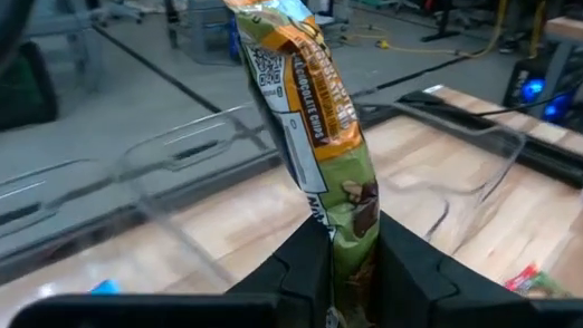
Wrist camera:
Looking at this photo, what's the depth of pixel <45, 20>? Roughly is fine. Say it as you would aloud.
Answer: Two hundred forty-seven centimetres.
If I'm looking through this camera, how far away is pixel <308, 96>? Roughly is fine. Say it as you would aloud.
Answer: Eight centimetres.
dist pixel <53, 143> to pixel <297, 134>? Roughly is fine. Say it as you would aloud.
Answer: Two hundred forty-nine centimetres.
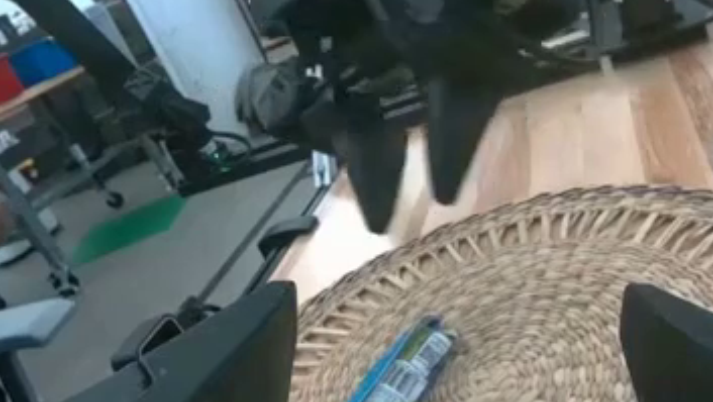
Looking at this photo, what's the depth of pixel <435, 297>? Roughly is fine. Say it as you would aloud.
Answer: Forty-three centimetres.
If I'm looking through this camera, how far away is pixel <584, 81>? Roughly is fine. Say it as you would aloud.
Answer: Sixty-eight centimetres.
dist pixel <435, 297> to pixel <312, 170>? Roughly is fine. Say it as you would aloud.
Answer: Thirty-nine centimetres.
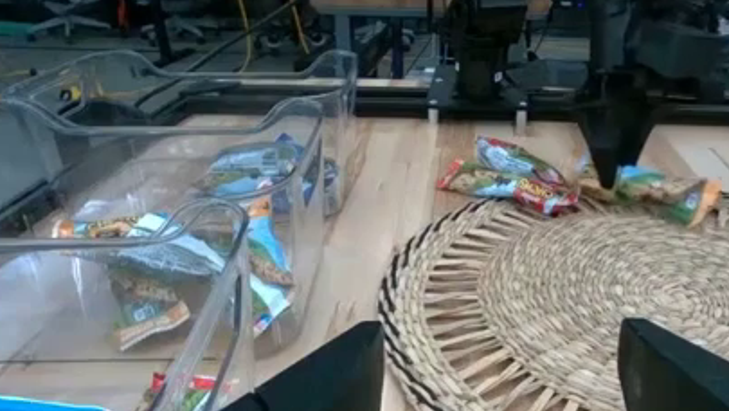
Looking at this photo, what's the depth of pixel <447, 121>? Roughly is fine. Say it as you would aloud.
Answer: Seventy-one centimetres.
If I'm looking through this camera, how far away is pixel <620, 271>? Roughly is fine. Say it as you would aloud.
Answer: Thirty-nine centimetres.
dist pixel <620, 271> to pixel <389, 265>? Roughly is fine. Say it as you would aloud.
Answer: Sixteen centimetres.
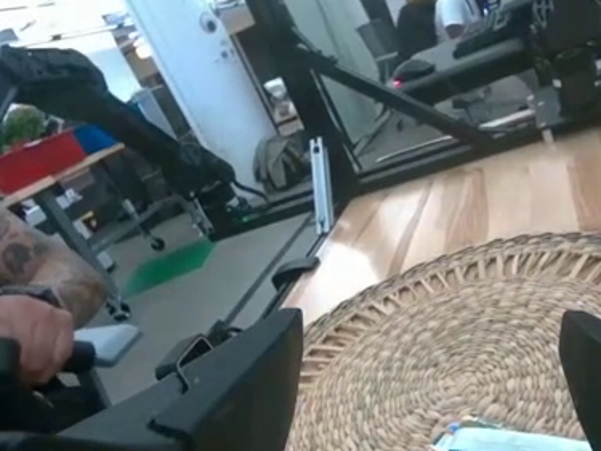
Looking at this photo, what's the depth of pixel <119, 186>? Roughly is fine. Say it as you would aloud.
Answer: Three hundred sixty-five centimetres.
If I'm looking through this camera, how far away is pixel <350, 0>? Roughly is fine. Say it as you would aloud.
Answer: Three hundred seventy centimetres.
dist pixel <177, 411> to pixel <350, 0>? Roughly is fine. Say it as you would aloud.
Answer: Three hundred ninety-nine centimetres.
